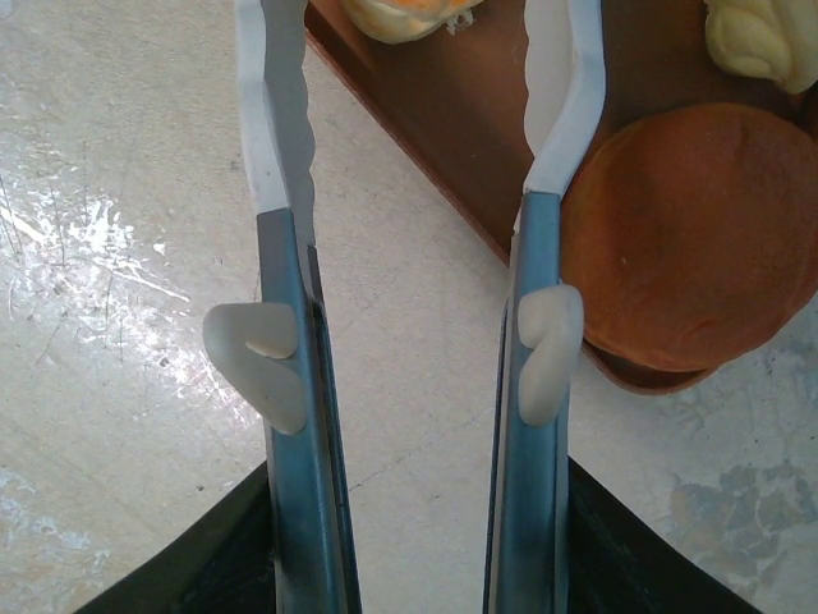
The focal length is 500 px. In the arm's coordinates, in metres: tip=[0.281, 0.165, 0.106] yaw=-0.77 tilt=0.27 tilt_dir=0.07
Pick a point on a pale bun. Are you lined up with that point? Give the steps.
Pale bun: pixel (766, 39)
Spot straight below the gripper: (369, 319)
Offset right in the picture ≈ 0.124 m
Offset up in the picture ≈ 0.092 m
Picture right, in the arm's axes = (cos(yaw), sin(yaw)) = (cos(-0.77), sin(-0.77)) = (0.718, -0.696)
Picture up, in the arm's axes = (-sin(yaw), cos(yaw)) = (0.696, 0.718)
Move = offset right · picture right + offset up · picture up = 0.124 · (0.718, -0.696) + 0.092 · (0.696, 0.718) = (0.153, -0.020) m
New position = tip + move = (0.281, 0.165) + (0.153, -0.020) = (0.434, 0.145) m
Distance to move = √(0.153² + (-0.020)²) = 0.154 m
Lined up (within 0.02 m)? 0.154 ≥ 0.02, so no
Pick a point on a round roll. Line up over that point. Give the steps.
Round roll: pixel (690, 244)
Spot straight below the gripper: (369, 319)
Offset right in the picture ≈ 0.092 m
Offset up in the picture ≈ 0.033 m
Picture right, in the arm's axes = (cos(yaw), sin(yaw)) = (cos(-0.77), sin(-0.77)) = (0.718, -0.696)
Picture up, in the arm's axes = (-sin(yaw), cos(yaw)) = (0.696, 0.718)
Move = offset right · picture right + offset up · picture up = 0.092 · (0.718, -0.696) + 0.033 · (0.696, 0.718) = (0.089, -0.040) m
New position = tip + move = (0.281, 0.165) + (0.089, -0.040) = (0.370, 0.125) m
Distance to move = √(0.089² + (-0.040)²) = 0.098 m
Lined up before the move (within 0.02 m)? 0.098 ≥ 0.02, so no
